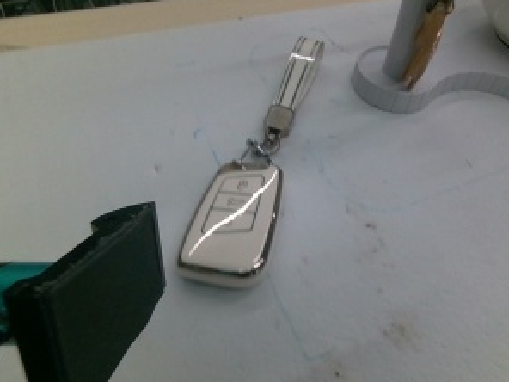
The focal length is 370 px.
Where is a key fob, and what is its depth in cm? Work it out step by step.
Pixel: (226, 248)
Edge pixels: (197, 212), (272, 231)
Size in the image = √((272 - 197)² + (231 - 212)²) = 77 px
True size ≈ 3.7 cm
Depth = focal length · true size / size in the image = 370 · 3.7 / 77 = 17.8 cm
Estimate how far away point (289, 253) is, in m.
0.186
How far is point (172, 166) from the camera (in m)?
0.211
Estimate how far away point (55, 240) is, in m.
0.178
